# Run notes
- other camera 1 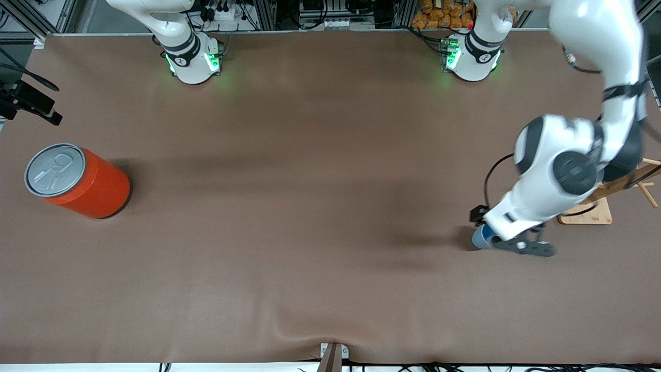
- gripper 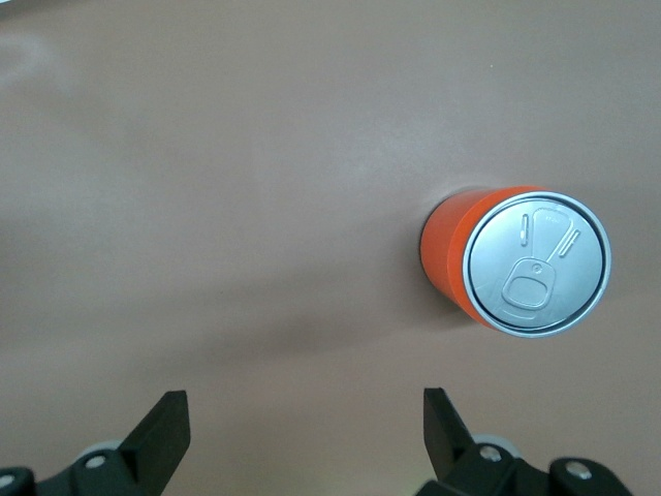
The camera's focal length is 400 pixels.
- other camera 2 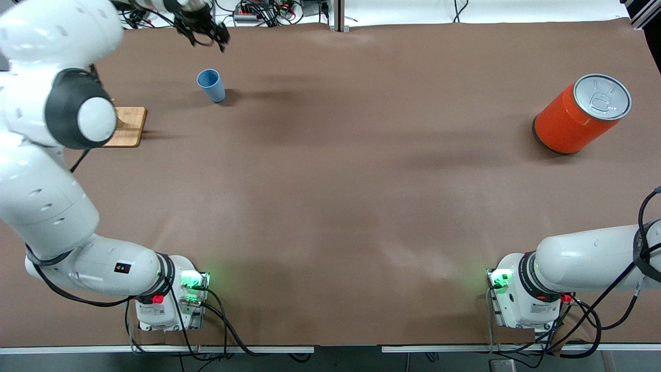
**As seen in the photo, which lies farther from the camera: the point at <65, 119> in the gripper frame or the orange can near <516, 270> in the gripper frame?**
the point at <65, 119> in the gripper frame

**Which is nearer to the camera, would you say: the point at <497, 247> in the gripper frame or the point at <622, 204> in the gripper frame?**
the point at <497, 247> in the gripper frame

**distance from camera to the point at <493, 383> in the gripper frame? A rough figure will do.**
669 mm

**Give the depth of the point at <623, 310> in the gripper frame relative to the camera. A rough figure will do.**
645 mm

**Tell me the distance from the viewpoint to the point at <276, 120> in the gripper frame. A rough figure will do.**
625 mm

